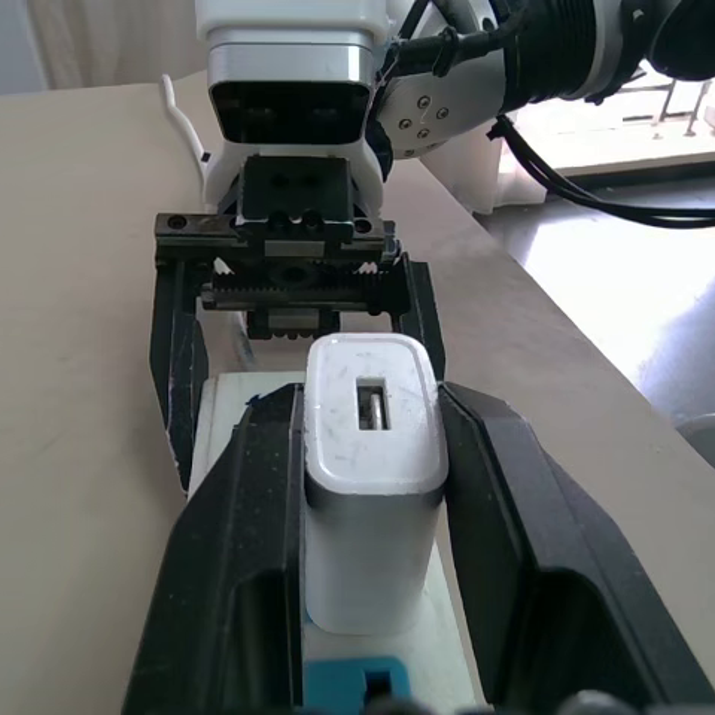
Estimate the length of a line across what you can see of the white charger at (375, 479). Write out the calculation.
Physical span ≈ 5.7 cm
Edges: (375, 334), (375, 635)
Span in the image = 635 - 334 = 301 px
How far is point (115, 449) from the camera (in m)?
0.195
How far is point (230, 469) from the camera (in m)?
0.074
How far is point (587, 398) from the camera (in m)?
0.210
